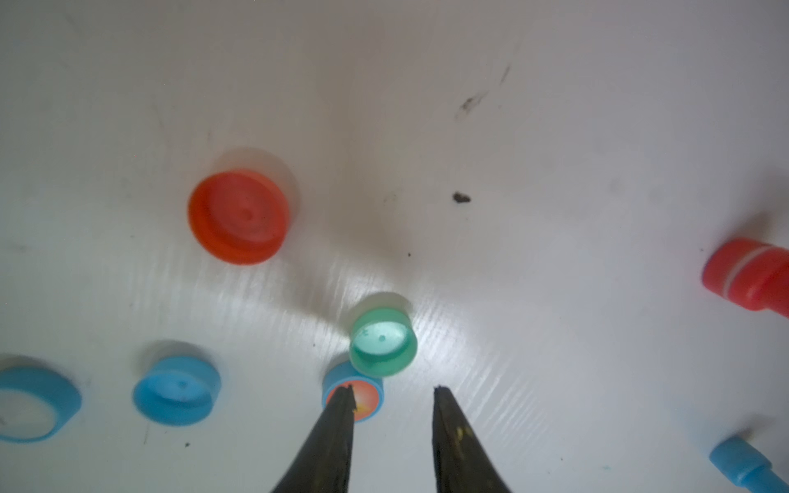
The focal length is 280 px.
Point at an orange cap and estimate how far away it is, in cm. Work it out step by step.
Pixel: (239, 214)
Endpoints: (238, 169), (238, 264)
Apparent span = 264 − 169 = 95 px
Physical span ≈ 2.7 cm
Depth = focal length × physical span ÷ apparent span = 280 × 2.7 ÷ 95 = 8.0 cm
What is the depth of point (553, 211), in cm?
10.3
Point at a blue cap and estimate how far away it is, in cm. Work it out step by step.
Pixel: (176, 392)
Endpoints: (163, 424), (189, 356)
Apparent span = √((189 − 163)² + (424 − 356)²) = 73 px
Physical span ≈ 2.9 cm
Depth = focal length × physical span ÷ apparent span = 280 × 2.9 ÷ 73 = 11.1 cm
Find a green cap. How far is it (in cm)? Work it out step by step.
Pixel: (382, 334)
Endpoints: (383, 308), (383, 376)
Apparent span = 376 − 308 = 68 px
Physical span ≈ 2.7 cm
Depth = focal length × physical span ÷ apparent span = 280 × 2.7 ÷ 68 = 11.1 cm
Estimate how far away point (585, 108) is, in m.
0.09
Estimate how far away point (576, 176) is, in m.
0.10
